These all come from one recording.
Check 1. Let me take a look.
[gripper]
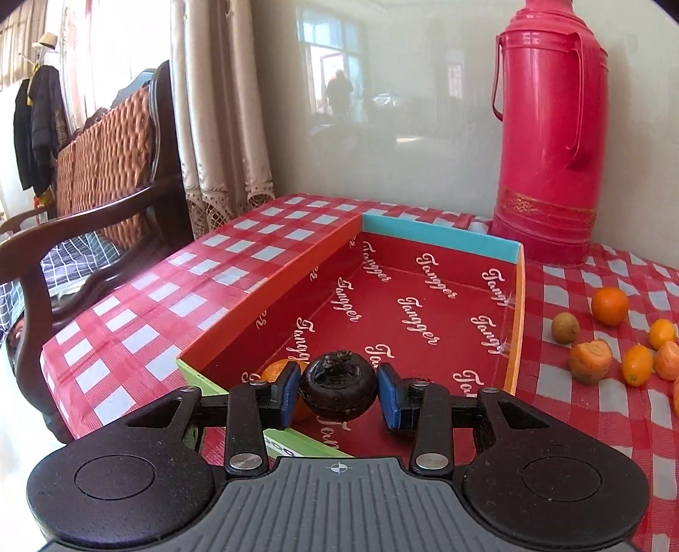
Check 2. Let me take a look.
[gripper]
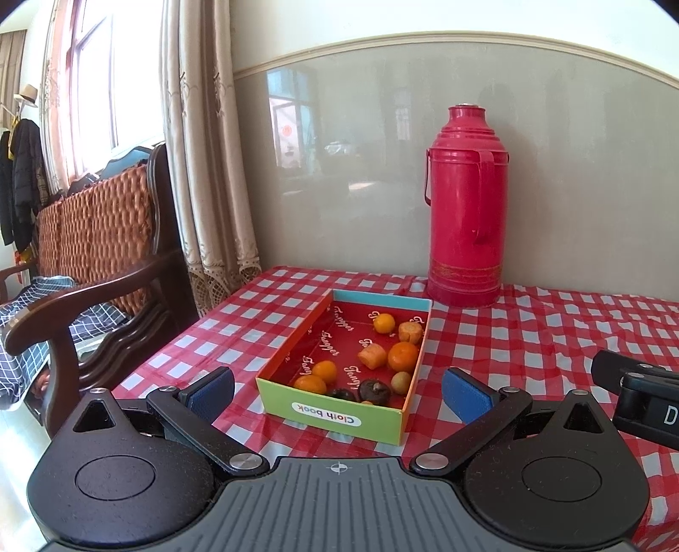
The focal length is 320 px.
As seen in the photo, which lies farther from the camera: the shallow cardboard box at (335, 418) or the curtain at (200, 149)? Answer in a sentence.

The curtain is further.

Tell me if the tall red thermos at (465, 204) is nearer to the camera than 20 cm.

No

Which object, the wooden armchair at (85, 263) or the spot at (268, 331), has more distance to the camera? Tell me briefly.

Farther: the wooden armchair at (85, 263)

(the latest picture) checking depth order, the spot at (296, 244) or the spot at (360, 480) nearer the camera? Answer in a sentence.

The spot at (360, 480) sits closer.

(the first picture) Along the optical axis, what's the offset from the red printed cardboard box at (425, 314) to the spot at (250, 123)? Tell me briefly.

by 28.4 cm

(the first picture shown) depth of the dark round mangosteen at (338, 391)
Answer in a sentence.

It's about 12.0 cm away.

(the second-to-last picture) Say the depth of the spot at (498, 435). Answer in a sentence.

The spot at (498, 435) sits about 6.6 cm away.

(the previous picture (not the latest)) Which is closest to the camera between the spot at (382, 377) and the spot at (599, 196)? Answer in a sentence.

The closer one is the spot at (382, 377).

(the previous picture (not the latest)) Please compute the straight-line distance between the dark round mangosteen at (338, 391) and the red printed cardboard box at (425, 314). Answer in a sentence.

I get 16.2 cm.

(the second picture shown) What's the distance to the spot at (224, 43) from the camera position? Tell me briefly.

Estimated at 56.0 cm.

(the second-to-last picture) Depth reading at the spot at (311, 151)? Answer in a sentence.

I'd estimate 59.1 cm.

